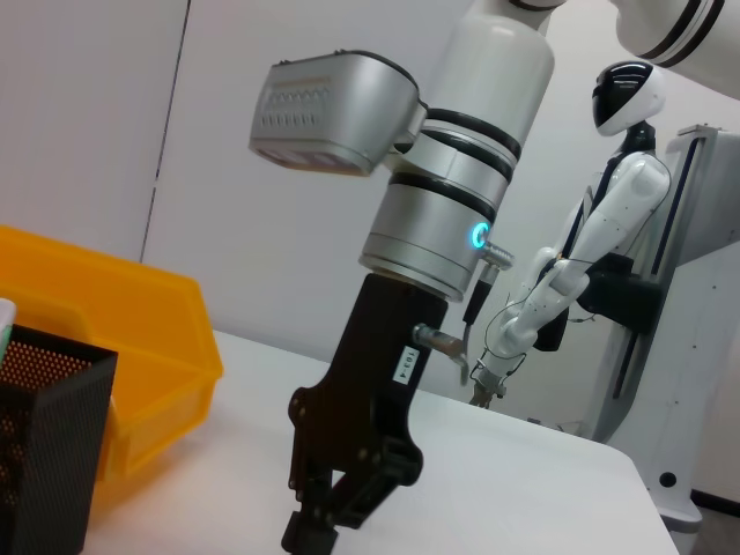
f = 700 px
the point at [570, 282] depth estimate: 71.5 in
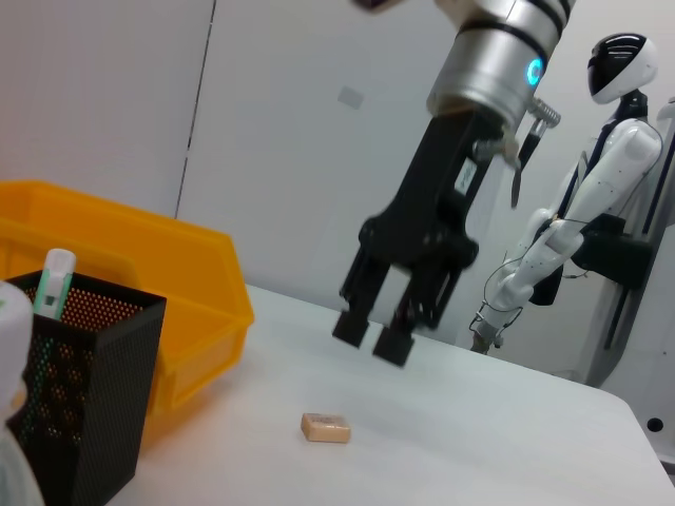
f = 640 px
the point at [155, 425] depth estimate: 17.3 in
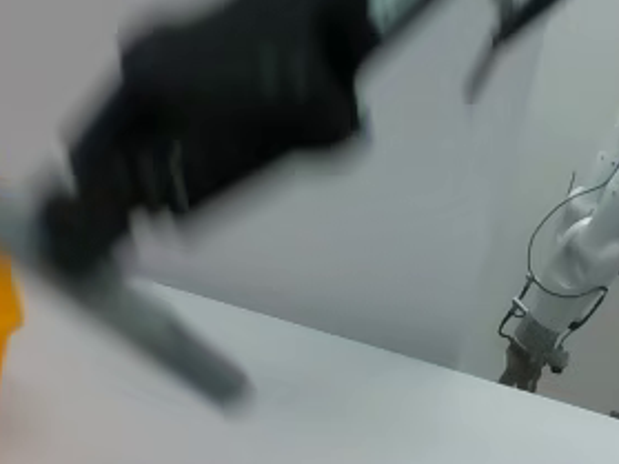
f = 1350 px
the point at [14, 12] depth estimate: 32.0 in
